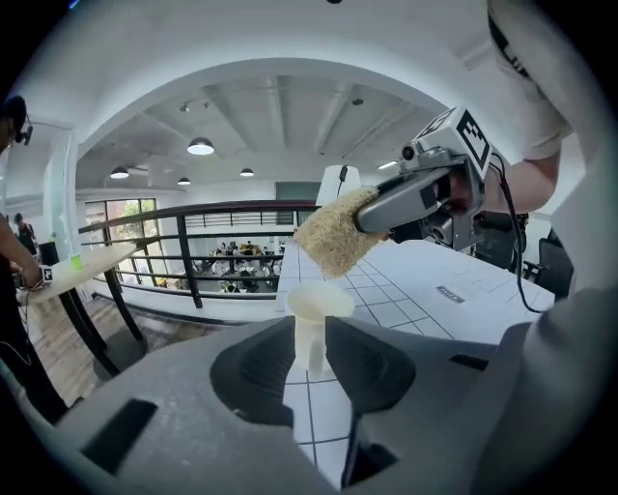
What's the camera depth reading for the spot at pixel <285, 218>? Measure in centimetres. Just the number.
700

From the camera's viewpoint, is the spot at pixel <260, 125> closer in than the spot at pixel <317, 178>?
Yes.

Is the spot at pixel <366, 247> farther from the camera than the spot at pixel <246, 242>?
No.

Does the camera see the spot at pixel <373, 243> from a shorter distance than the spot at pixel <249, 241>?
Yes.

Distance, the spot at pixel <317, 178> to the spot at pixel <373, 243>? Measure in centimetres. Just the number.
710

